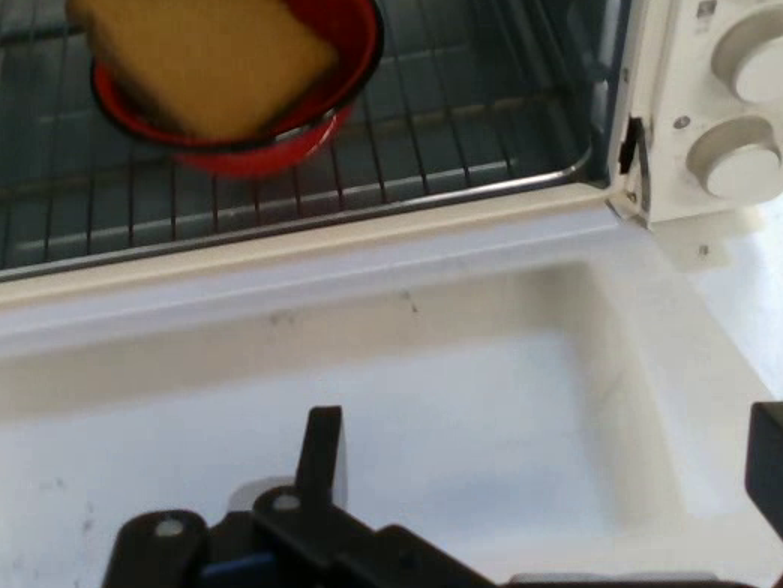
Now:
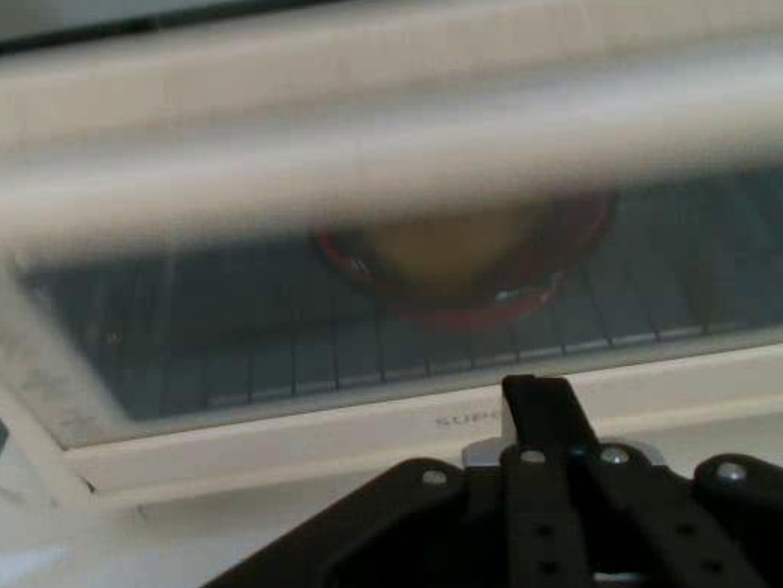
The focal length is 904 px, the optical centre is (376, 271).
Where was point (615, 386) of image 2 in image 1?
[383, 233]
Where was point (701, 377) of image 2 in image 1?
[459, 223]
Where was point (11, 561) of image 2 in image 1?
out of view
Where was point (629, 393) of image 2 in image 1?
[395, 239]
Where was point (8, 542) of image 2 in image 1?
out of view
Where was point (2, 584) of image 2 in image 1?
out of view
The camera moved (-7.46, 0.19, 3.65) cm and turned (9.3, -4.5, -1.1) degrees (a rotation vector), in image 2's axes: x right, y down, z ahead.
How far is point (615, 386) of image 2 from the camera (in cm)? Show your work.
Same point in image 1: (383, 233)
Lens distortion: small
With the camera's turn undone = (383, 233) rotated by (-9.3, 4.5, 1.1) degrees = (454, 381)
Disparity in x = 454 − 615 = -161 px
Pixels from centre = 454 − 376 = 78 px
Depth = (focal length × move right − pixels from centre × move ahead) / disparity = (904 × (-7.46) − 78 × 3.65) / (-161) = (-6743.84 − 284.7) / (-161) = -7028.54 / (-161) = 43.7 cm
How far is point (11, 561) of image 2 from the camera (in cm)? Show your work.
Same point in image 1: out of view, so can't triangulate
Depth by eye ≈ 47.4 cm
